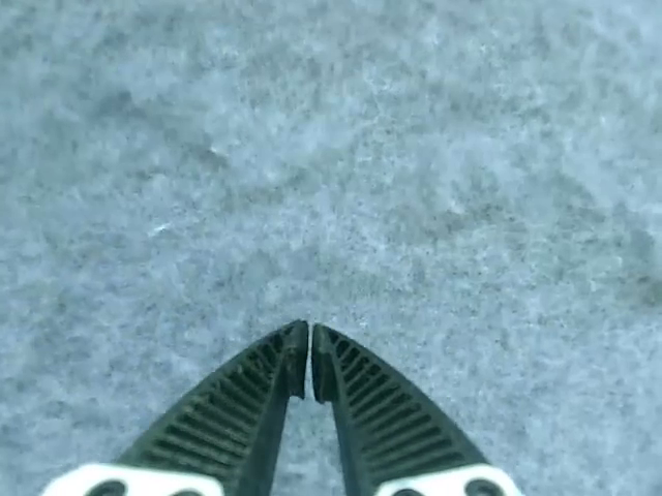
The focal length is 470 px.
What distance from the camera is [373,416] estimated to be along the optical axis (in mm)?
93

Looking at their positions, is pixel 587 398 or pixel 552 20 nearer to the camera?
pixel 587 398

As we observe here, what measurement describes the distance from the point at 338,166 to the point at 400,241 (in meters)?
0.03

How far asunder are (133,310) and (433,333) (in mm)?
87

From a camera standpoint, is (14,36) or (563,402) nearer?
(563,402)

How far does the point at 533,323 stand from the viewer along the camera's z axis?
135mm

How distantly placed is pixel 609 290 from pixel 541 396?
0.121 ft

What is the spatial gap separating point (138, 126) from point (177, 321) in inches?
2.45

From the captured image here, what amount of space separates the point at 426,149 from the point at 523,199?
33 millimetres

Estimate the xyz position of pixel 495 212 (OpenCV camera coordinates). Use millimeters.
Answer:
(46, -11, 140)

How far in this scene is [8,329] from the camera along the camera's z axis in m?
0.14

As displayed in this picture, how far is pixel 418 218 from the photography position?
140 millimetres

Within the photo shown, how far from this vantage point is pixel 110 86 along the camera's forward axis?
0.485 feet

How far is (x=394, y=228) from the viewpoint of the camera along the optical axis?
14.0 centimetres

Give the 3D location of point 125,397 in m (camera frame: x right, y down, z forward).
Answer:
(-0.061, 0.042, 0.132)

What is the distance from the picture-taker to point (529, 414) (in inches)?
5.14

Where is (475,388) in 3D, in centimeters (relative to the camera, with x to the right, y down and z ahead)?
(3.7, 3.9, 13.2)

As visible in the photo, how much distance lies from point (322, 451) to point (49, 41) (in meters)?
0.15

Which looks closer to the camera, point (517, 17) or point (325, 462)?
point (325, 462)

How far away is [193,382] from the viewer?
133 millimetres

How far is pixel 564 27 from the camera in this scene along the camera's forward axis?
0.494 feet
